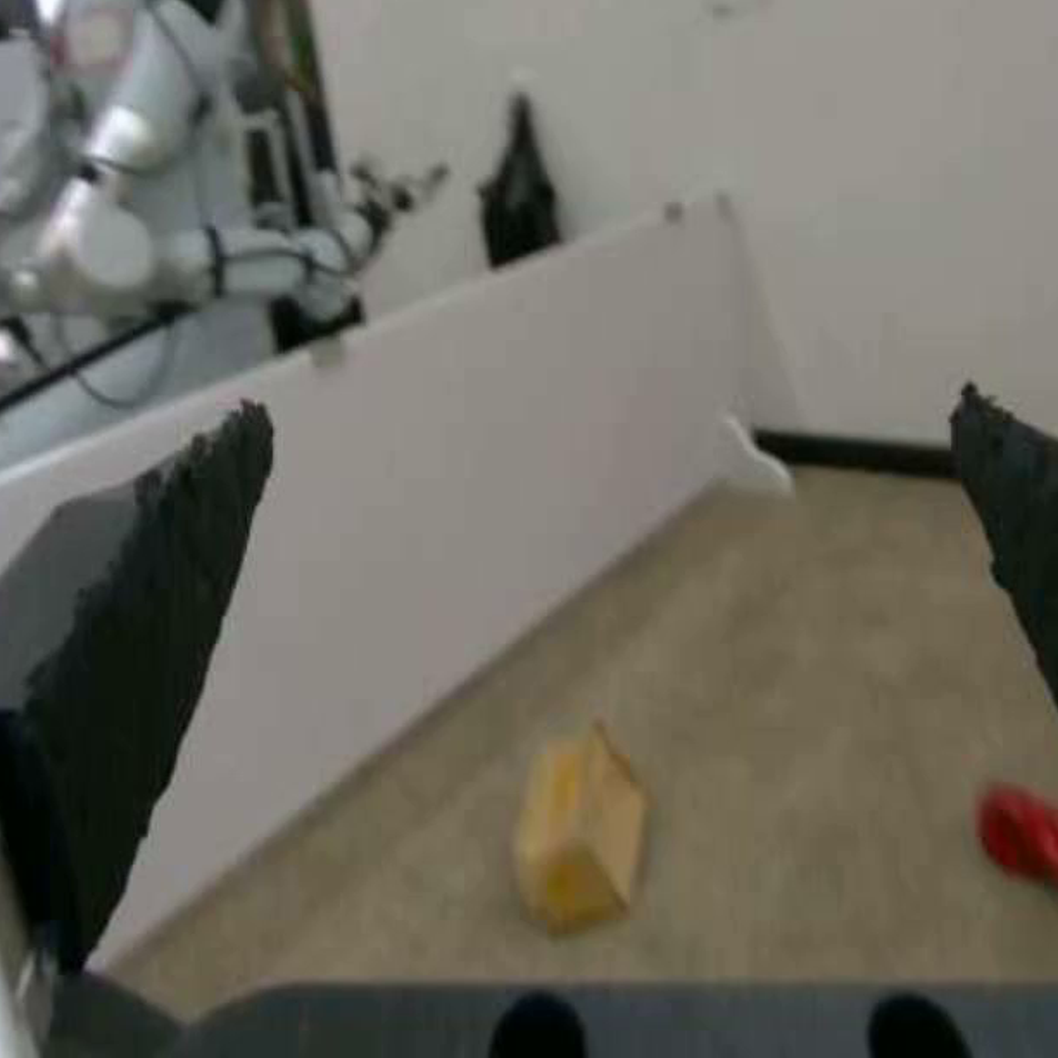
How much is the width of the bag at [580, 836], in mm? 131 mm
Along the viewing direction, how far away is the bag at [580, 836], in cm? 79.0 cm
